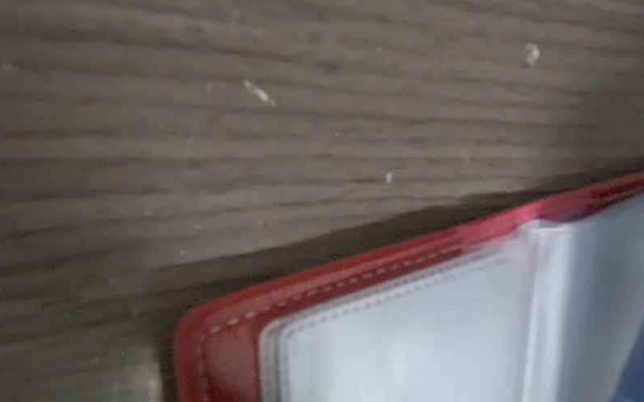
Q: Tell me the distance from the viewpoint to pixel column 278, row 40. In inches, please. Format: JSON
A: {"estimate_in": 3.2}
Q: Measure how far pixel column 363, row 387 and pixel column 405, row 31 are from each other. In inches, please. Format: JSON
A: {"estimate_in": 2.3}
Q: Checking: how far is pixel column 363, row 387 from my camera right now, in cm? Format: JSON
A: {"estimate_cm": 10.1}
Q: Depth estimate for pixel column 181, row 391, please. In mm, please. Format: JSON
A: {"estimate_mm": 83}
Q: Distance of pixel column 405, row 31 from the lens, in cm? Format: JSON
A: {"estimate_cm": 9.5}
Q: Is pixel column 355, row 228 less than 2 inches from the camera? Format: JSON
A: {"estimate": false}
